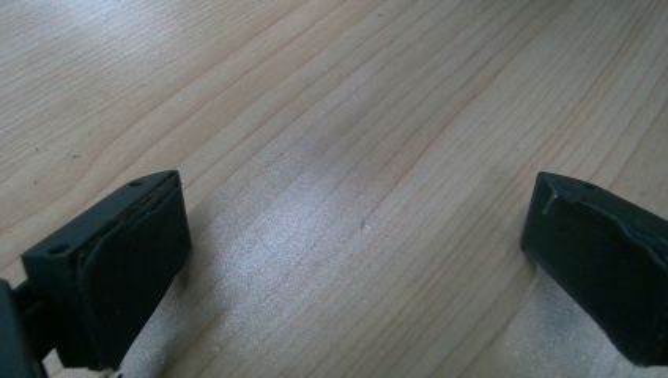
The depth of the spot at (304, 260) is 94 mm.
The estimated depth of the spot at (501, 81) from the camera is 119 mm.
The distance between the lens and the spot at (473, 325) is 88 mm.
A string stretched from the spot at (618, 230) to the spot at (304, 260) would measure 69 mm.
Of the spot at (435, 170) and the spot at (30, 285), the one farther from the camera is the spot at (435, 170).
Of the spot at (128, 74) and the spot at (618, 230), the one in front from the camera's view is the spot at (618, 230).
